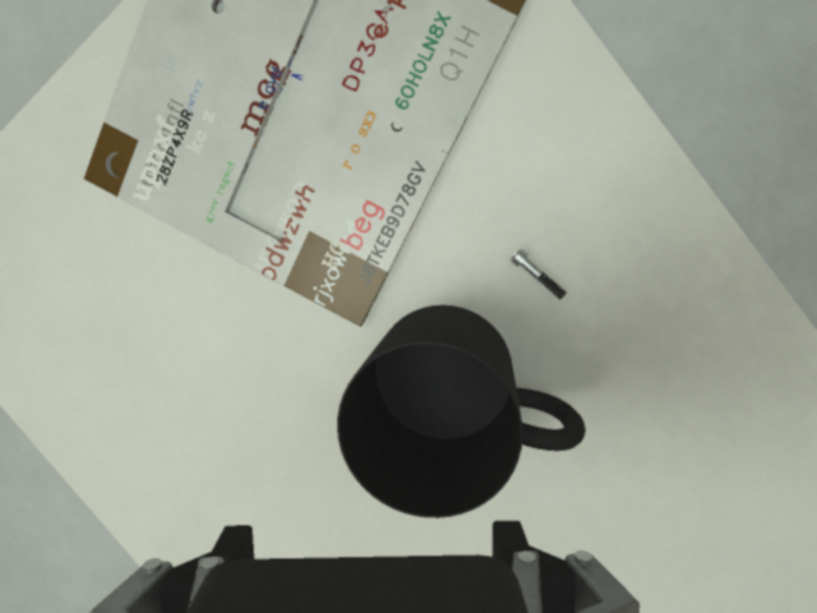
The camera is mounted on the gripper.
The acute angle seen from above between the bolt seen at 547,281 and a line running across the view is 40 degrees.
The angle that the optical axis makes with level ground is 77 degrees.
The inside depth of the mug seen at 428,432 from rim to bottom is 3.3 in.
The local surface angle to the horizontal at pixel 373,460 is 90 degrees.
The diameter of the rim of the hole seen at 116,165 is 0.5 in.
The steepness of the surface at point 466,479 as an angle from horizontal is 90 degrees.
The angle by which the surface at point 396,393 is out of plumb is 90 degrees.
